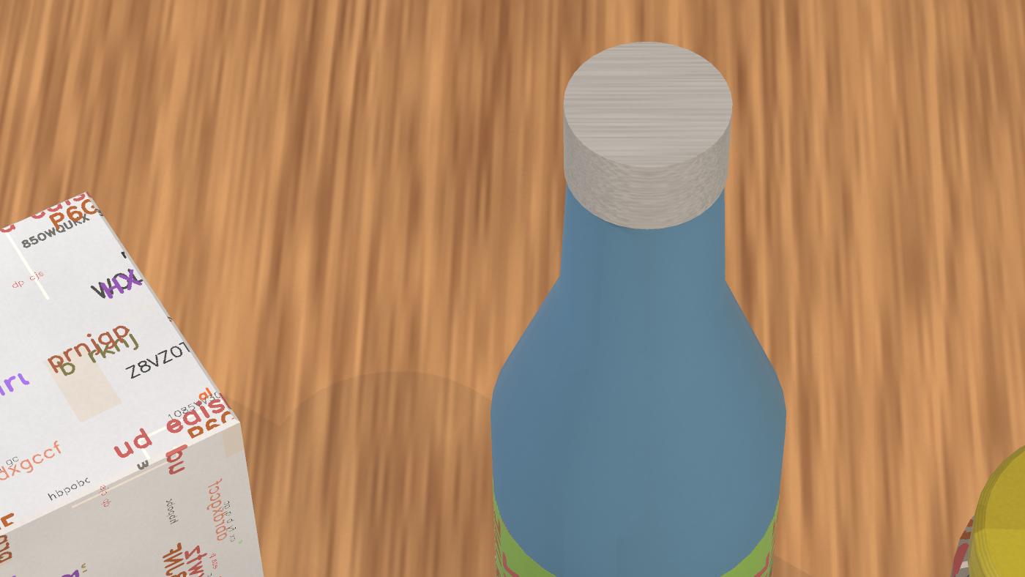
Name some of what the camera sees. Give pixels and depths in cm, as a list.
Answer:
- bottle (640, 350): 54.2 cm

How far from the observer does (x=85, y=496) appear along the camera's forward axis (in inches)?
21.66

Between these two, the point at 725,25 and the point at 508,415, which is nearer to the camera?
the point at 508,415

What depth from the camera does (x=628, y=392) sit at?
54.8 centimetres

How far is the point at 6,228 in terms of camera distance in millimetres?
591

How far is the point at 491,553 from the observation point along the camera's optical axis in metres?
0.728

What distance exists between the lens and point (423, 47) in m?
0.837

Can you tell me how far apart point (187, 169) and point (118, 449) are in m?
0.262

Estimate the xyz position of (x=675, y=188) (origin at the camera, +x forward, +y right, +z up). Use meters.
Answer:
(0.508, 0.029, 0.018)

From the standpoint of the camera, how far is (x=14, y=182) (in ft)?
2.649

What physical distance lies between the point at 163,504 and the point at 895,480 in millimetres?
241

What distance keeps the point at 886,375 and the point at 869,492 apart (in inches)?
1.50

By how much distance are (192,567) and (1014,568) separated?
0.165 m

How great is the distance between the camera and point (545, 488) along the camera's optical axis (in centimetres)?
56.8

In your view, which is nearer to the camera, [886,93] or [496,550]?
[496,550]

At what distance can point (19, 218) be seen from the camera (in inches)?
31.46

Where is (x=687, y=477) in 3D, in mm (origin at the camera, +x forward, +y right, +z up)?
(560, 34, -37)

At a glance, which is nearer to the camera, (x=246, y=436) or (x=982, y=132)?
(x=246, y=436)
